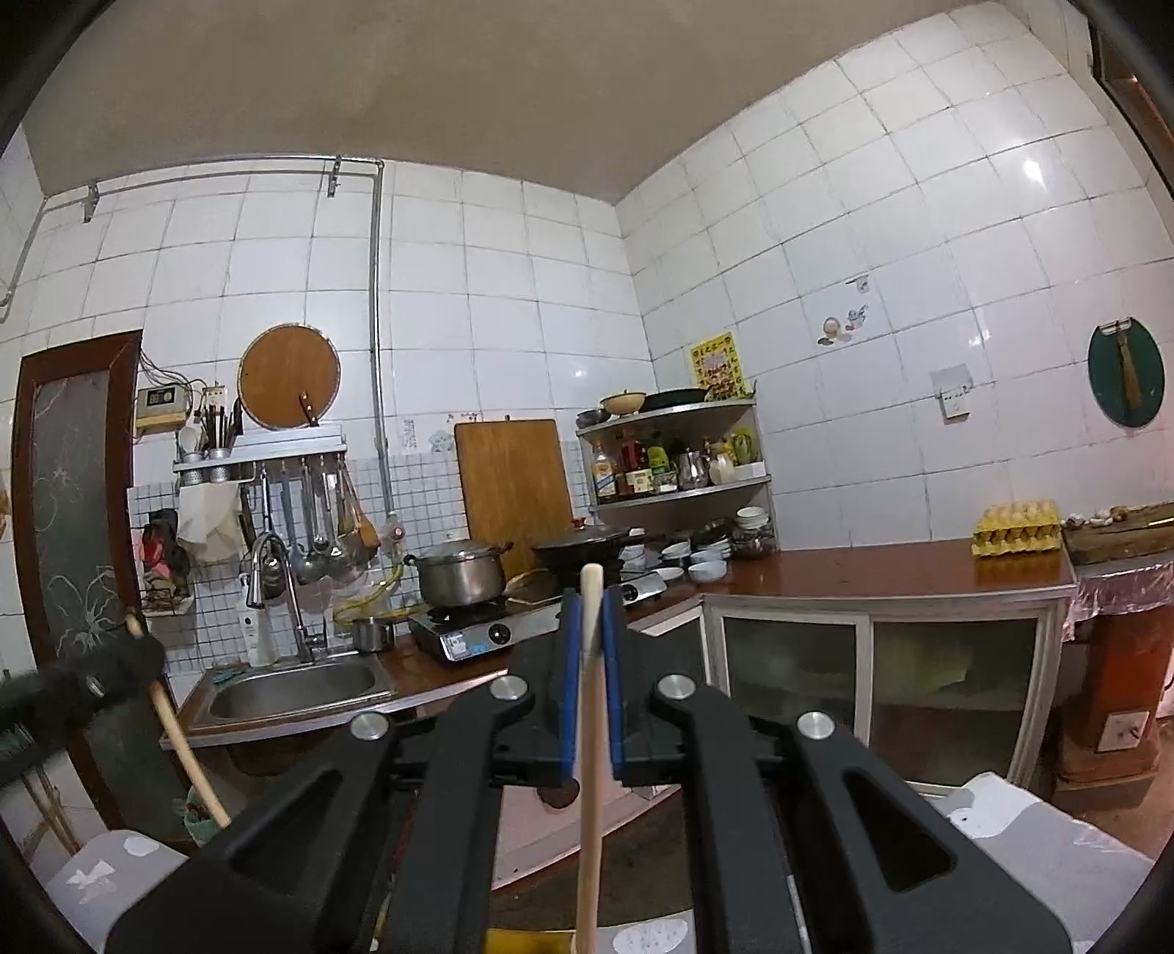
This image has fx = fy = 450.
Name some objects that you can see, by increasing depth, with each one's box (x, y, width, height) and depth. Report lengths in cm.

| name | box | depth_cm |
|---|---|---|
| stainless steel sink | [187, 654, 208, 87] | 81.2 |
| gas stove | [409, 573, 257, 90] | 99.7 |
| silver faucet | [246, 467, 80, 196] | 107.9 |
| silver cooking pot | [404, 539, 109, 69] | 114.2 |
| small metal saucepan | [351, 617, 43, 36] | 118.6 |
| round wooden board | [238, 324, 102, 105] | 121.9 |
| white bowl | [688, 561, 39, 22] | 146.2 |
| wooden cutting board | [454, 420, 119, 158] | 167.4 |

